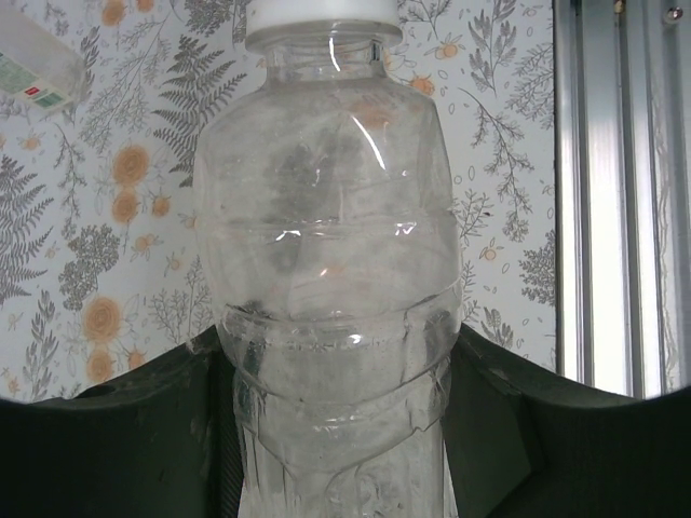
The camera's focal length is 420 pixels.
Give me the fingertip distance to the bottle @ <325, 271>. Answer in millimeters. 76
